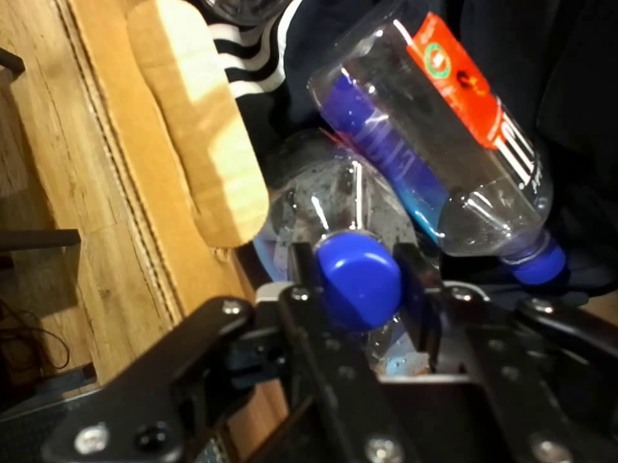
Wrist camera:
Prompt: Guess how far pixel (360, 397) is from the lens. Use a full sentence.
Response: Pixel (360, 397) appears at a camera distance of 8.3 cm.

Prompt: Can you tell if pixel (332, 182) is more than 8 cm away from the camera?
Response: Yes.

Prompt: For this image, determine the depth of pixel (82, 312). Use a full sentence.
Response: The estimated depth of pixel (82, 312) from the camera is 133.5 cm.

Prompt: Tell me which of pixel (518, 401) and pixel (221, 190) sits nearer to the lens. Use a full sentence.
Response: Of the two, pixel (518, 401) and pixel (221, 190), the one nearest the camera is pixel (518, 401).

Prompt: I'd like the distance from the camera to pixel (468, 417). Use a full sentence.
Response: From the viewpoint of this photo, pixel (468, 417) is 9.0 cm away.

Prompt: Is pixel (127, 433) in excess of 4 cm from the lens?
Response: Yes.

